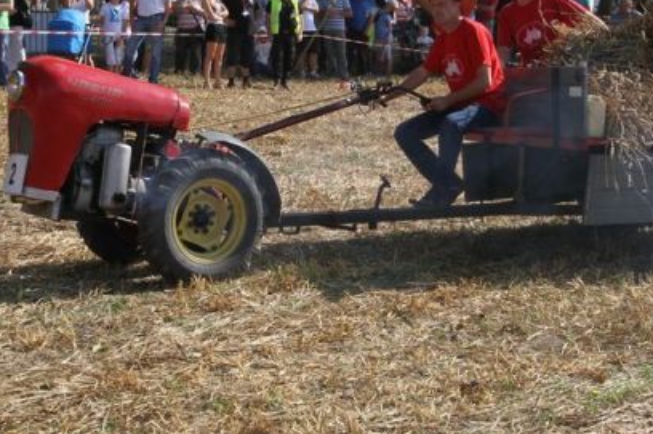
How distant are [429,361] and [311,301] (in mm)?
1007

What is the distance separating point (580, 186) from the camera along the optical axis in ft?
20.6

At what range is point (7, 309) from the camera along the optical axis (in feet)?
17.7

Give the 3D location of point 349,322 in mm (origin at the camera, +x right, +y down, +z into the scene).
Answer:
(103, 468, 5154)

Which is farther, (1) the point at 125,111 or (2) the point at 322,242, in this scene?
(2) the point at 322,242

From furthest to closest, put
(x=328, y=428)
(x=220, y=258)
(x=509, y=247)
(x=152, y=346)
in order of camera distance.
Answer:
1. (x=509, y=247)
2. (x=220, y=258)
3. (x=152, y=346)
4. (x=328, y=428)

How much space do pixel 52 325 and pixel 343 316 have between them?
129 centimetres

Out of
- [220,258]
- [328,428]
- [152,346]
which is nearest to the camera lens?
[328,428]

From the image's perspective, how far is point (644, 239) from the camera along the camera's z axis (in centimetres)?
704

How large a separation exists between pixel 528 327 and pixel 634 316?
1.74 ft

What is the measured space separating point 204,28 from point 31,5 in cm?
280

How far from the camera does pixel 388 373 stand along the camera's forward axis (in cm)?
451

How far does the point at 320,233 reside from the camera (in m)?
7.28

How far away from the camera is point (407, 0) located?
2050cm

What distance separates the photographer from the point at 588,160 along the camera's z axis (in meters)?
6.04

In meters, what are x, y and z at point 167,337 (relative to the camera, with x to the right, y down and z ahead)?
(-0.67, 0.51, 4.93)

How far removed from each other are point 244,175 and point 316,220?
0.60 meters

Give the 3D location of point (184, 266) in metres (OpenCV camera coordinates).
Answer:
(-0.69, 0.24, 5.64)

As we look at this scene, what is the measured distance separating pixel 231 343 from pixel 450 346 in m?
0.92

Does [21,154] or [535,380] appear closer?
[535,380]

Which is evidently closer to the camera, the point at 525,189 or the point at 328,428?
the point at 328,428

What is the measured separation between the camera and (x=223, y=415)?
4030 mm

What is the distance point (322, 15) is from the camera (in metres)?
18.4
